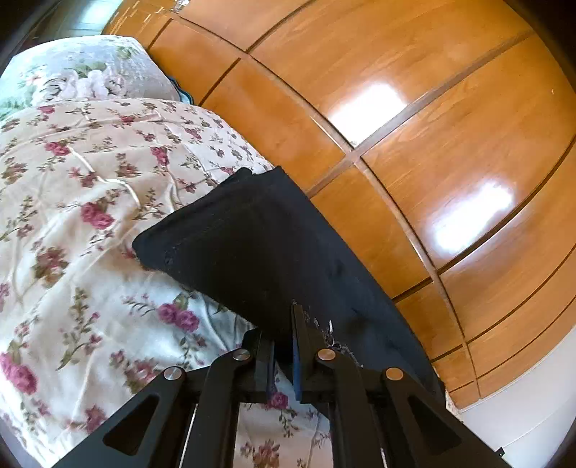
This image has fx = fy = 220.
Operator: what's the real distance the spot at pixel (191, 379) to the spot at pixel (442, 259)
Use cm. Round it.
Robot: ~62 cm
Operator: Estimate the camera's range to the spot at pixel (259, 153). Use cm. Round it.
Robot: ~45 cm
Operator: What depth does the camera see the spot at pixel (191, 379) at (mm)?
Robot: ~64 mm
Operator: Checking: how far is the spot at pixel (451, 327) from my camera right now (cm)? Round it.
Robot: ~55 cm
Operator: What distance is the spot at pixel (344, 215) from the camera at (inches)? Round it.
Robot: ~20 in
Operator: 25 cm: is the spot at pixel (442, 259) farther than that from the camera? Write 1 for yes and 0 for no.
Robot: 1
